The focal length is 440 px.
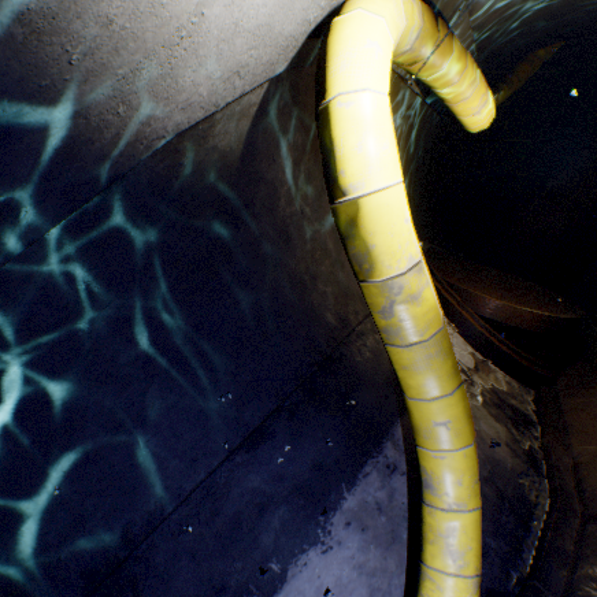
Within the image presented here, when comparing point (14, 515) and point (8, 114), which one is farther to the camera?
point (14, 515)

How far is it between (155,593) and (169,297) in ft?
7.60

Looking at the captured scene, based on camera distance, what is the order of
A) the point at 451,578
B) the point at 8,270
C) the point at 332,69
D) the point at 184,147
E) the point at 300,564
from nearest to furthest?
the point at 8,270, the point at 332,69, the point at 184,147, the point at 451,578, the point at 300,564

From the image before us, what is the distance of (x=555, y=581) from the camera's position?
379 centimetres

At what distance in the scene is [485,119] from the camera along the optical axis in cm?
599

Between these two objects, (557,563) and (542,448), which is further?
(542,448)

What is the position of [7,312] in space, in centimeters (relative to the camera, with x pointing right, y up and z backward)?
(-172, -9, -239)

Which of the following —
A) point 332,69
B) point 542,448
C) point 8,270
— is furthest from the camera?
point 542,448

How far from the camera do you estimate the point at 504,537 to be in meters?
3.96

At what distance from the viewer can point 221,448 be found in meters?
3.51

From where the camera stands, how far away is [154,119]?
2.31 meters

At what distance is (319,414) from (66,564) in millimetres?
2346

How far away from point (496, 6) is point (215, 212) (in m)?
4.89

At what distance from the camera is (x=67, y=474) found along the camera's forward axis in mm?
2946

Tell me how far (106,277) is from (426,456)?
2.60m

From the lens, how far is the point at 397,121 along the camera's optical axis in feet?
20.7

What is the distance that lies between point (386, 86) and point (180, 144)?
4.06ft

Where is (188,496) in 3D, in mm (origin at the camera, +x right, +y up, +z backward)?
(-912, -1636, -3373)

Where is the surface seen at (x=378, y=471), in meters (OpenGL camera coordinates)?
(0.69, -1.54, -3.83)

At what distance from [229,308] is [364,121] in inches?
68.4

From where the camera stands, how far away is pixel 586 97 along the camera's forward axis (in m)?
12.8

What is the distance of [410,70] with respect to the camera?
14.0 feet
